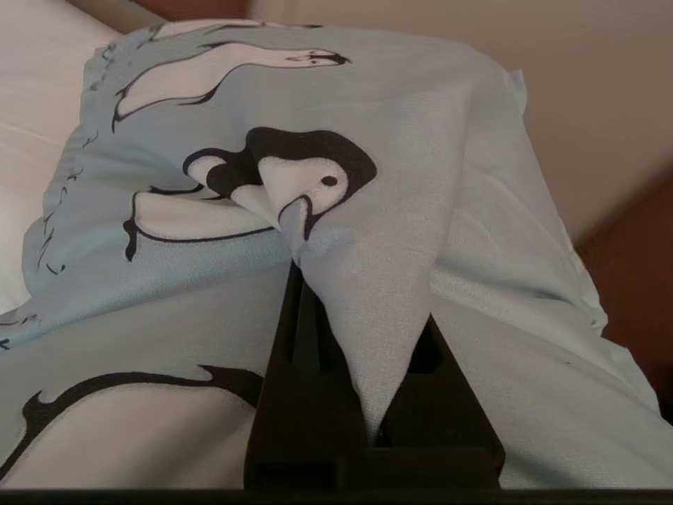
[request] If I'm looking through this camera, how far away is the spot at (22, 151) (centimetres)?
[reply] 53.2
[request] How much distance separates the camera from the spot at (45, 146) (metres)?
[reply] 0.546
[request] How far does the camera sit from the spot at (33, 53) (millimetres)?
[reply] 624
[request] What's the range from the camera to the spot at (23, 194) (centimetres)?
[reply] 50.1
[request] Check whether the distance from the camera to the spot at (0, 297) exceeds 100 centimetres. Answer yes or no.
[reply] no
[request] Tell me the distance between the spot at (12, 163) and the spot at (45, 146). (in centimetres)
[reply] 4.3
